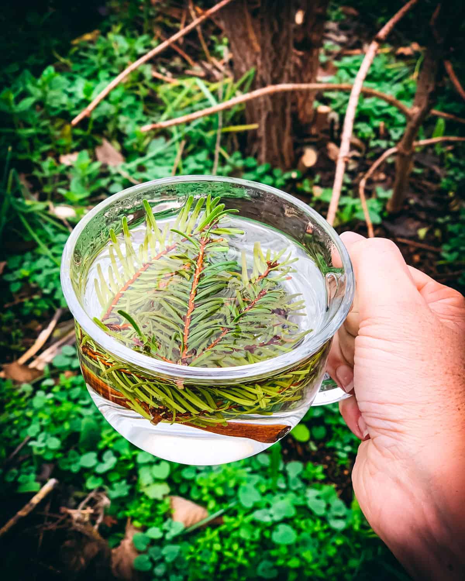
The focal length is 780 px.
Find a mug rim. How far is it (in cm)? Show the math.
Pixel: (207, 372)
Endpoints: (62, 286), (351, 305)
Size in pixels = √((351 − 62)² + (305 − 286)²) = 290 px
Physical size ≈ 9.6 cm
Depth = focal length × physical size / size in pixels = 780 × 9.6 / 290 = 25.8 cm
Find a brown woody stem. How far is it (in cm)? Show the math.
Pixel: (192, 296)
Endpoints: (181, 362), (204, 238)
Size in pixels = √((204 − 181)² + (362 − 238)²) = 126 px
Physical size ≈ 4.6 cm
Depth = focal length × physical size / size in pixels = 780 × 4.6 / 126 = 28.5 cm
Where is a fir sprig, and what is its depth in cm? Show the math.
Pixel: (196, 318)
Endpoints: (110, 232), (283, 405)
Size in pixels = √((283 − 110)² + (405 − 232)²) = 245 px
Physical size ≈ 8.7 cm
Depth = focal length × physical size / size in pixels = 780 × 8.7 / 245 = 27.7 cm
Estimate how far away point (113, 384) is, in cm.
26.9
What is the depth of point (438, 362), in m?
0.31
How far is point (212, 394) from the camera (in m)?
0.26
